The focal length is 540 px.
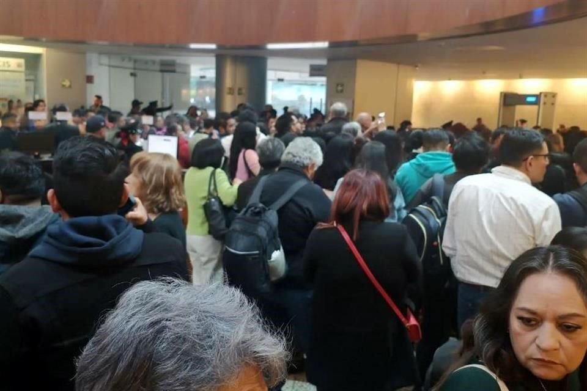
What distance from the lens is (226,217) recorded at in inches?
172

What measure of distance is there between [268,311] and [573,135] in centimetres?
629

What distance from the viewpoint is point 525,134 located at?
2973 mm

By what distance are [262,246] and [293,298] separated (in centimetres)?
54

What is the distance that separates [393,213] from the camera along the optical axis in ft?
12.9

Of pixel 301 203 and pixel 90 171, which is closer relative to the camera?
pixel 90 171

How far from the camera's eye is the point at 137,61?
54.6 feet

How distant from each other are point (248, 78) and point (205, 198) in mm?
9867

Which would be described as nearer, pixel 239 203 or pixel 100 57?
pixel 239 203

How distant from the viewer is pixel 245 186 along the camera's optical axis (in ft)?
13.2

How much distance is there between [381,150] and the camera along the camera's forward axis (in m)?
3.92

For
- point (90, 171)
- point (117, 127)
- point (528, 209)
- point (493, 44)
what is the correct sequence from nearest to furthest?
point (90, 171) < point (528, 209) < point (117, 127) < point (493, 44)

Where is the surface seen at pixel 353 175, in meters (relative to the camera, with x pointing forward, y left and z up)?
(2.79, -0.31, 0.11)

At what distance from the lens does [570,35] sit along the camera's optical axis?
7340mm

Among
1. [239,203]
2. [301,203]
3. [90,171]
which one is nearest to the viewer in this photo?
[90,171]

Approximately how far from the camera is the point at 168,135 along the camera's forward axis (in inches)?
249

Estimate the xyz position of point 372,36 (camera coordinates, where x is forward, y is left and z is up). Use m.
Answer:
(8.47, -1.25, 2.50)

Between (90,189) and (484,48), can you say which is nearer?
(90,189)

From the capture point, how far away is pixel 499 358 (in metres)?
1.46

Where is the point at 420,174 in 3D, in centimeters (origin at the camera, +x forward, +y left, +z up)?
(427, -101, 17)

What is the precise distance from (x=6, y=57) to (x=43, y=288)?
1259cm

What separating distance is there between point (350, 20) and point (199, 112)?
448cm

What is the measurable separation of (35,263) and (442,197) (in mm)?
2723
